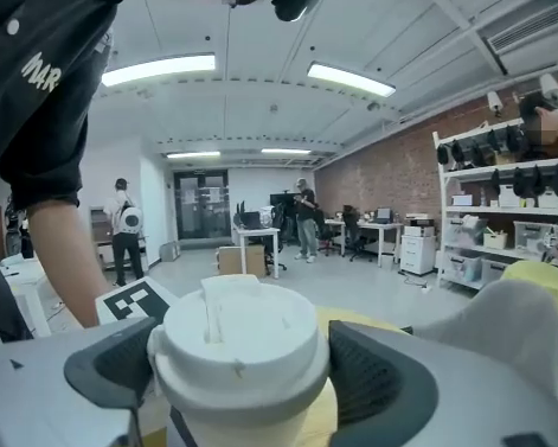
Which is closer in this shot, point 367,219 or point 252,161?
point 367,219

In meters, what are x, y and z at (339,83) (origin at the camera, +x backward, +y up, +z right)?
(-2.389, 2.096, 0.999)

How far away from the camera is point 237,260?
2750mm

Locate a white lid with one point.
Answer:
(238,340)

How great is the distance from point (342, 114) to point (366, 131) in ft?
3.231

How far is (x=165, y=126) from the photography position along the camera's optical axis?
9.725 ft

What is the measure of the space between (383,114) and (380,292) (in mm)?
2933

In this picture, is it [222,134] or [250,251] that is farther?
[222,134]

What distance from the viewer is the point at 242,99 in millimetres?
2622

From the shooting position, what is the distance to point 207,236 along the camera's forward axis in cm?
535.4

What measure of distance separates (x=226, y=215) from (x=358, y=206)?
3.777 metres

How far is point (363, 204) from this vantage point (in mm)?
4411

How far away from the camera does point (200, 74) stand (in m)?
1.866

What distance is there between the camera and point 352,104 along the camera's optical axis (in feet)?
9.197

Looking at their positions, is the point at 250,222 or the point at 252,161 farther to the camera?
the point at 252,161

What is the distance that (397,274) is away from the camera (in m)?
2.808

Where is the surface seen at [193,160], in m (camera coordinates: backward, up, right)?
(-4.860, 1.931, -2.493)

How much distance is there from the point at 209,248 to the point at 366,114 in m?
5.223
